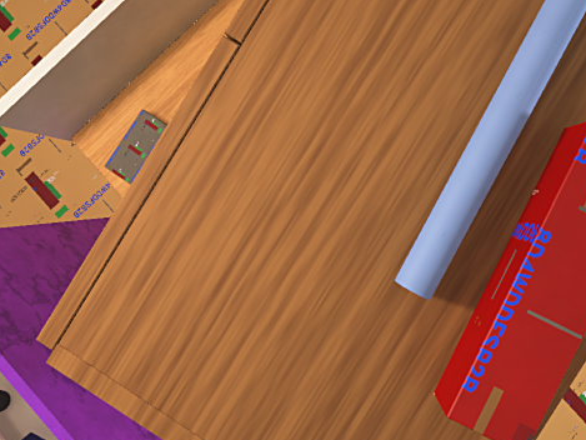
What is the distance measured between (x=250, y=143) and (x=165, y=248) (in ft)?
0.297

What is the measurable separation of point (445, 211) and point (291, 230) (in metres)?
0.099

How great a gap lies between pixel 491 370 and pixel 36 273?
1.081m

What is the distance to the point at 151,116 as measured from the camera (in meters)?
0.984

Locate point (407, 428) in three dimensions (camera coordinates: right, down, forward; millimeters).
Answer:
(75, 135, 354)

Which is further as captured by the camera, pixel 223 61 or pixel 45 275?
pixel 45 275

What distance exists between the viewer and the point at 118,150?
39.02 inches

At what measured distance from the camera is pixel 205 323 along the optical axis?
35.9cm

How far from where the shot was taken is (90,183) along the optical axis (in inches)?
75.68

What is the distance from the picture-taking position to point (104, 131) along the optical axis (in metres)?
1.023

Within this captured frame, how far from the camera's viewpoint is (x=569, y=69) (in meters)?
0.337

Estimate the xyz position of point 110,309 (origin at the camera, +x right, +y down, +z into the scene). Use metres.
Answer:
(-0.123, 0.060, 0.363)

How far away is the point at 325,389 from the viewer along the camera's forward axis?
356 millimetres

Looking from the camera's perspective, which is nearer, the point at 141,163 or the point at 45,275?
the point at 141,163

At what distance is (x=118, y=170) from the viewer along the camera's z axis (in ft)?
3.257

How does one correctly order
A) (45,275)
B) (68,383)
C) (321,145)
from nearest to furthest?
1. (321,145)
2. (68,383)
3. (45,275)

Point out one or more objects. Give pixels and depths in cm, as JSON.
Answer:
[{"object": "hammer", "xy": [541, 51], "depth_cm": 31.3}, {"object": "box", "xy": [550, 283], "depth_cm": 30.5}]

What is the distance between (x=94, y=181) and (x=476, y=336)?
1812 millimetres
